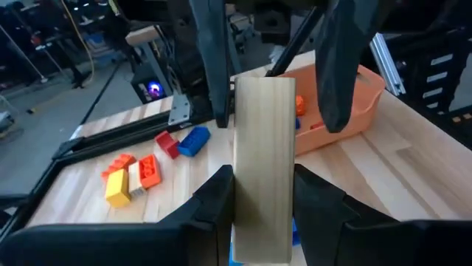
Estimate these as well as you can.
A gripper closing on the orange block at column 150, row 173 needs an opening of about 3.9 centimeters.
